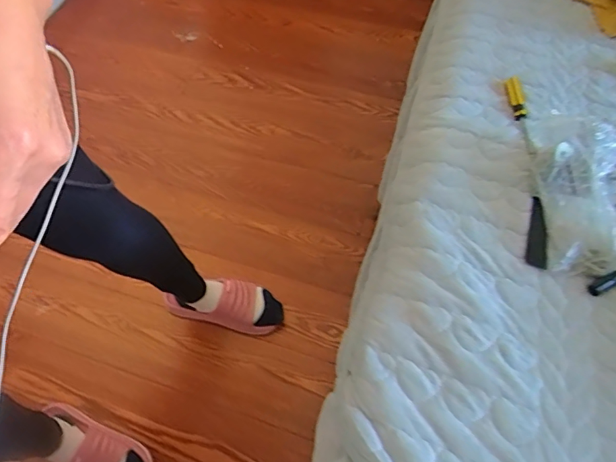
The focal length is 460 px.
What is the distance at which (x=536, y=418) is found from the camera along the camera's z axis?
17.00 inches

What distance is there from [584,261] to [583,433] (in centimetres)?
17.8

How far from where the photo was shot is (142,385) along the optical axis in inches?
34.66

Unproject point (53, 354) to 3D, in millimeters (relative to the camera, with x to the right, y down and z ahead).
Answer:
(-518, 252, 914)

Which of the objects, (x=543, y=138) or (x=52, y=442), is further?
(x=52, y=442)

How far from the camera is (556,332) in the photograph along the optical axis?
48.0cm

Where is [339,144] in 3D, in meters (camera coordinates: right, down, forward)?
(0.080, -0.223, 1.204)

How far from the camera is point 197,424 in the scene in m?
0.85

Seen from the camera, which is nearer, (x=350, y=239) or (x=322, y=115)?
(x=350, y=239)

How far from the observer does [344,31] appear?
1.38m

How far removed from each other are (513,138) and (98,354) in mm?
838

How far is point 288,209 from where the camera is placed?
1098mm

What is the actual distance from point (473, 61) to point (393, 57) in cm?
60.2

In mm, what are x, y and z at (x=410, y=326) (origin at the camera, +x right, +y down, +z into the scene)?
(103, 96, 475)

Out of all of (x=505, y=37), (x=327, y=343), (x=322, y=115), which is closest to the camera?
(x=505, y=37)

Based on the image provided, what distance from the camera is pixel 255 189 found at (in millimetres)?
1133

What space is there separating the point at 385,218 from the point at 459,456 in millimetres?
277

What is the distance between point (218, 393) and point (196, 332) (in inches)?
5.21

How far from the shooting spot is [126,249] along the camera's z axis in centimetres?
63.9

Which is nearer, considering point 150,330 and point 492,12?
point 492,12

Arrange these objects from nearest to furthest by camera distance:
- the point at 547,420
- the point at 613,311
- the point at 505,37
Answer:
the point at 547,420 → the point at 613,311 → the point at 505,37

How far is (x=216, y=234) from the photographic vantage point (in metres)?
1.05

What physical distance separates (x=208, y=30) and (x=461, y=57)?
3.042ft
